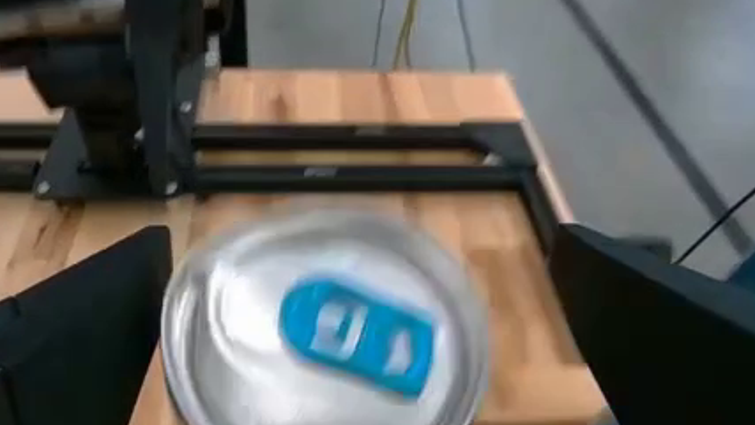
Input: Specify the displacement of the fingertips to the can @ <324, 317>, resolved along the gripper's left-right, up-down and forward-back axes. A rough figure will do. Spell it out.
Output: One centimetre left, zero centimetres down and two centimetres back
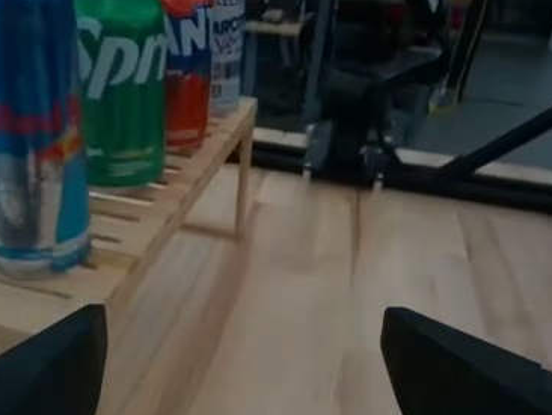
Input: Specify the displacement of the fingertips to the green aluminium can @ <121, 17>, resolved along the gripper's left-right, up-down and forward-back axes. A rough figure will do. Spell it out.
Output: Six centimetres left, eight centimetres up and nineteen centimetres forward
